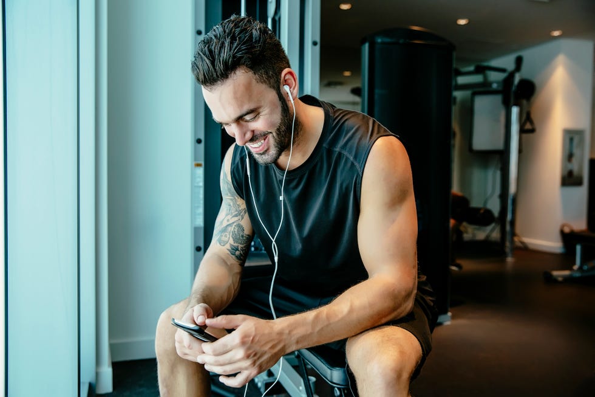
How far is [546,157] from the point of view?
526 cm

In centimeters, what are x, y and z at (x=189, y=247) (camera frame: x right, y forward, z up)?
(-47, 208, -21)

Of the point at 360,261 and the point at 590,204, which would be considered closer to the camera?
the point at 360,261

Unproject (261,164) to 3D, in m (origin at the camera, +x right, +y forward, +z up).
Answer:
(-0.09, 1.23, 0.09)

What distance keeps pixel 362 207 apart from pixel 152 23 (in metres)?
1.40

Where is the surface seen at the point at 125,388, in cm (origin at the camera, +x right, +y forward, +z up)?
(-66, 184, -73)

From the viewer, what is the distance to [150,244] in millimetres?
2070

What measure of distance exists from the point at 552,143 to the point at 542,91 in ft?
1.96

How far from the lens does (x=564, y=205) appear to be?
5164mm

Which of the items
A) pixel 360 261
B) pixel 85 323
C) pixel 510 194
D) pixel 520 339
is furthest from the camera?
pixel 510 194

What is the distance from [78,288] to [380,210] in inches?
42.2

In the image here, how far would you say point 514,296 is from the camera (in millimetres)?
3307

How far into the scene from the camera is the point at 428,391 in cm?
185

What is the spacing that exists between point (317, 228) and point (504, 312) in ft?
7.37

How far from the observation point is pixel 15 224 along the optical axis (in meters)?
0.94

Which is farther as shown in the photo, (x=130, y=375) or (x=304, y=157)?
(x=130, y=375)

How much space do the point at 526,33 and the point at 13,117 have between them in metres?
5.12

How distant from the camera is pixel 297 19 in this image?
187 centimetres

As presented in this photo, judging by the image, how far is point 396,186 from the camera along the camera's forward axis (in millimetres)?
1062

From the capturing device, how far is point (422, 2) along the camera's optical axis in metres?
3.97

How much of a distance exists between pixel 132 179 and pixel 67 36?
778mm

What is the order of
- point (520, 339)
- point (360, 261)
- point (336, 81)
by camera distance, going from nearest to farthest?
point (360, 261) < point (520, 339) < point (336, 81)

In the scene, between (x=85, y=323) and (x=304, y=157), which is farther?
(x=85, y=323)
